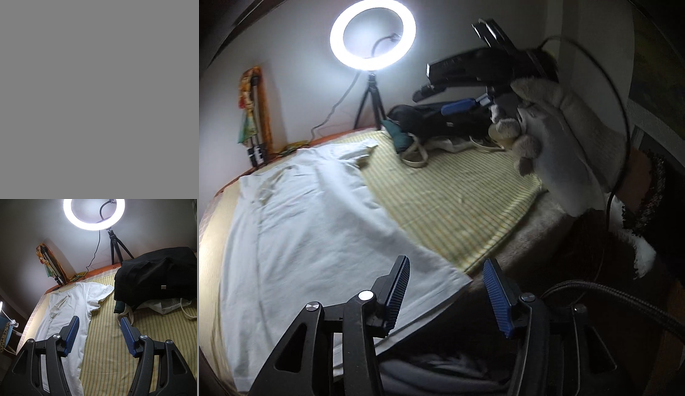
**Question:** Is the point at (445,76) or the white T-shirt @ (305,231) the nearer one?
**Answer:** point at (445,76)

**Question:** From the camera, how far is the yellow striped bed cover @ (450,195)? Report lengths in cm.
**Answer:** 28.8

**Question:** Work out how far the point at (306,137) is from the yellow striped bed cover @ (450,195). Report lengths in cm.
**Answer:** 56.4

**Question:** The white T-shirt @ (305,231) is how far from the point at (345,185)? Report lengths in cm.
**Answer:** 10.4

**Question:** Camera distance of the point at (338,289)? Report lengths in cm.
**Answer:** 15.5

**Question:** What's the distance from my viewpoint to the point at (355,168)? Report lengths in cm.
**Answer:** 33.0

**Question:** Estimate how far from the lens the point at (306,137) is. Report lengths in cm.
**Answer:** 47.4

